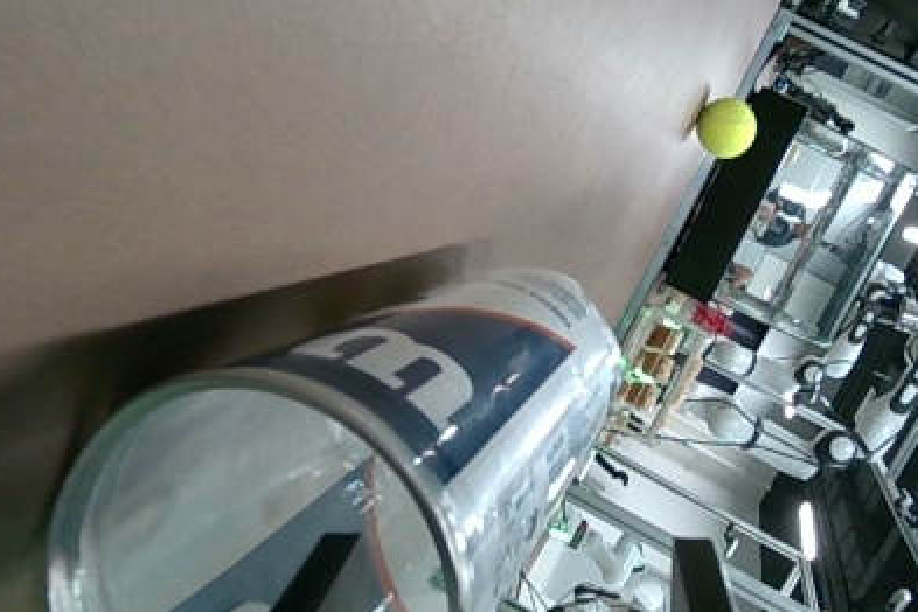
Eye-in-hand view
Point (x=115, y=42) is 0 mm above the tabletop.
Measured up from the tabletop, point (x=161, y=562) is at 15 mm.
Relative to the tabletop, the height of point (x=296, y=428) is 17 mm.
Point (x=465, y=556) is 66 mm above the tabletop.
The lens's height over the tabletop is 78 mm.
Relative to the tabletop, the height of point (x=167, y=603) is 20 mm.
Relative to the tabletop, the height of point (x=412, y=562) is 54 mm.
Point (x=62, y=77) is 0 mm above the tabletop.
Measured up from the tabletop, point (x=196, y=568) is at 20 mm.
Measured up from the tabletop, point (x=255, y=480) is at 18 mm.
